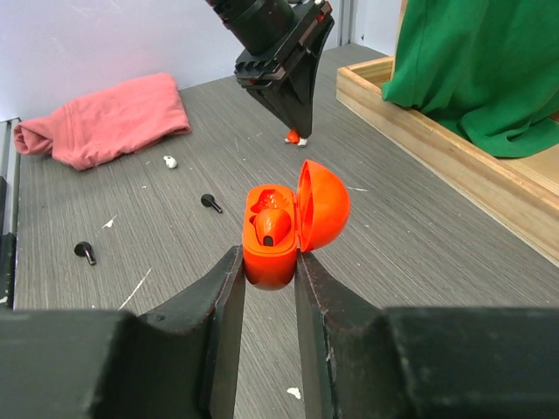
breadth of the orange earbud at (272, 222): 1.4 centimeters.
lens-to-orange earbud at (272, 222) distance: 12.6 centimeters.
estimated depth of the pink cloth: 52.6 centimeters.
